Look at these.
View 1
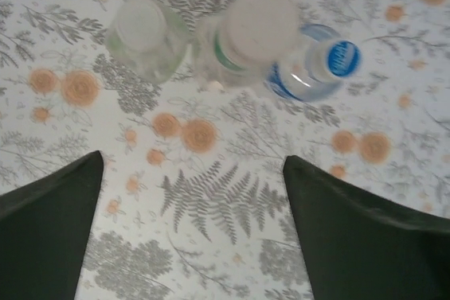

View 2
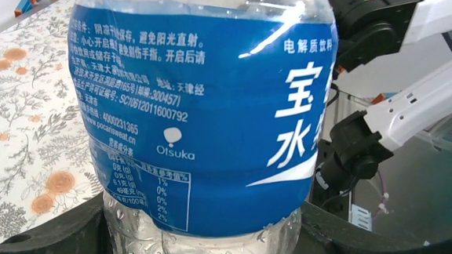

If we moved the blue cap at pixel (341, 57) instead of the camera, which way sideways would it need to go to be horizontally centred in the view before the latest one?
Left

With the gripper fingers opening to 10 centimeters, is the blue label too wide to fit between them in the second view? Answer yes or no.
No

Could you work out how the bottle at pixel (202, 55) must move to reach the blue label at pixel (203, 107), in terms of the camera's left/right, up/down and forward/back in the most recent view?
Right 0.0 centimeters / down 0.9 centimeters / forward 0.3 centimeters

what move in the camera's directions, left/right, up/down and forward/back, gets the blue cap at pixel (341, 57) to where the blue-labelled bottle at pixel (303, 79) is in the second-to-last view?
Left 1.5 centimeters / down 1.0 centimeters / forward 3.3 centimeters

